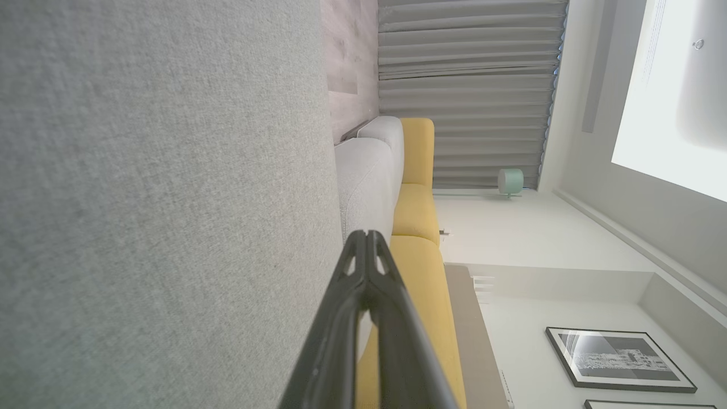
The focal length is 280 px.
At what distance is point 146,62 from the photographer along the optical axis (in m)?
0.111

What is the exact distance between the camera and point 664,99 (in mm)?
2071

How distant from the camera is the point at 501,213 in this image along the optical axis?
9.460 ft

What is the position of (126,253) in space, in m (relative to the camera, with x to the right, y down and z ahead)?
(-0.093, 0.014, 0.106)

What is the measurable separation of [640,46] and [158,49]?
11.464ft

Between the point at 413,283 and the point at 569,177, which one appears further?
the point at 569,177

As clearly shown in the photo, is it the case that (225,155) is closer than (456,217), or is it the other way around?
(225,155)

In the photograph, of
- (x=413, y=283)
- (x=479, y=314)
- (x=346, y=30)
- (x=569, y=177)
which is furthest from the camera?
(x=569, y=177)

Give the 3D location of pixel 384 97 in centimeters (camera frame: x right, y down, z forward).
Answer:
(27.0, -147.6, 343.4)

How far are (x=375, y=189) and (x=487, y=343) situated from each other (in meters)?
1.012

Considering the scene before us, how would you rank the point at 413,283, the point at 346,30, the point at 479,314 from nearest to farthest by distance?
the point at 413,283, the point at 479,314, the point at 346,30

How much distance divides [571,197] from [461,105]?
1.669m

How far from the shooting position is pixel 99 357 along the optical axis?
0.318 ft

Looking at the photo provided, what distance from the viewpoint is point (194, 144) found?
0.444ft

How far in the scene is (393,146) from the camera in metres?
1.737

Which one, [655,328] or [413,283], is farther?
[655,328]

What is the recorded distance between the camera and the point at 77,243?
9.0 cm

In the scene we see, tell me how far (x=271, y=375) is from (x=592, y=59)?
414.2 centimetres

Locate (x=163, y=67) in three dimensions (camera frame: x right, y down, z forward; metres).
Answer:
(-0.087, -0.065, 0.118)

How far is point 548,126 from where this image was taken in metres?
3.233

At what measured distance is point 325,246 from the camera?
0.324 metres

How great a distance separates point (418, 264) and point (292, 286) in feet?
4.218

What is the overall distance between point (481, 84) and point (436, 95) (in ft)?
1.707
